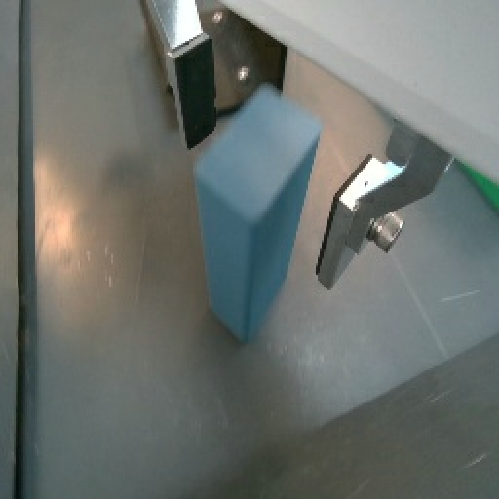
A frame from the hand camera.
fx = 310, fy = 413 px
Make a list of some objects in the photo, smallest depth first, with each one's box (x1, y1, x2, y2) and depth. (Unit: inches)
blue rectangular block: [195, 86, 322, 341]; 4.5 in
green object: [464, 166, 499, 211]; 9.6 in

